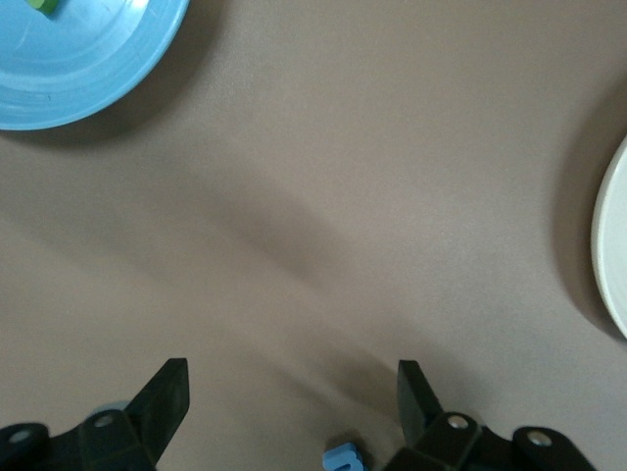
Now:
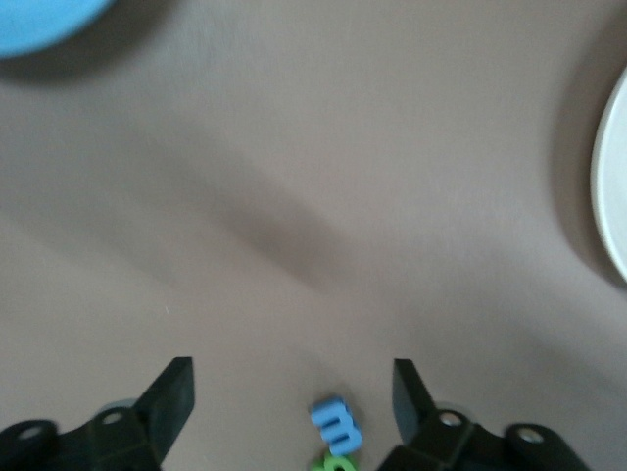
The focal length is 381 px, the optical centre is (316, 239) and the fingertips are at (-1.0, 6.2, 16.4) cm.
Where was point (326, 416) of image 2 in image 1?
[337, 461]
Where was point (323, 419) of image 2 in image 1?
[334, 464]
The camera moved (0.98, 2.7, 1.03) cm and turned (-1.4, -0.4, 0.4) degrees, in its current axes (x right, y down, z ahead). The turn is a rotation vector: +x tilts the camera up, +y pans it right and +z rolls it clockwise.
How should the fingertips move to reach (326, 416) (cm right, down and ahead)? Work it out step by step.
In image 1: (337, 461)
Lens distortion: small
Without the rotation = (337, 461) rotated by (1.4, 0.4, -0.4) degrees = (341, 449)
Parallax in y = 449 − 416 = 33 px
Pixels from centre = 449 − 239 = 210 px
Depth = (focal length × move down − pixels from centre × move ahead) ÷ parallax = (381 × 2.7 − 210 × 1.03) ÷ 33 = (1028.7 − 216.3) ÷ 33 = 812.4 ÷ 33 = 24.6 cm
Right of the camera = (x − centre x) × depth ÷ focal length = (326 − 316) × 24.6 ÷ 381 = 0.6 cm
Down from the camera = (y − centre y) × depth ÷ focal length = (416 − 239) × 24.6 ÷ 381 = 11.4 cm
Offset = (right, down, depth) − fingertips = (0.6, 11.4, 24.6) − (-1.0, 6.2, 16.4) = (1.6, 5.2, 8.2) cm
Between the fingers? no
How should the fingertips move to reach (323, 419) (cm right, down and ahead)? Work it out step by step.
In image 1: (334, 464)
Lens distortion: small
Without the rotation = (334, 464) rotated by (1.4, 0.4, -0.4) degrees = (338, 452)
Parallax in y = 452 − 419 = 33 px
Pixels from centre = 452 − 239 = 213 px
Depth = (focal length × move down − pixels from centre × move ahead) ÷ parallax = (381 × 2.7 − 213 × 1.03) ÷ 33 = (1028.7 − 219.39) ÷ 33 = 809.31 ÷ 33 = 24.5 cm
Right of the camera = (x − centre x) × depth ÷ focal length = (323 − 316) × 24.5 ÷ 381 = 0.5 cm
Down from the camera = (y − centre y) × depth ÷ focal length = (419 − 239) × 24.5 ÷ 381 = 11.6 cm
Offset = (right, down, depth) − fingertips = (0.5, 11.6, 24.5) − (-1.0, 6.2, 16.4) = (1.5, 5.4, 8.1) cm
Between the fingers? no
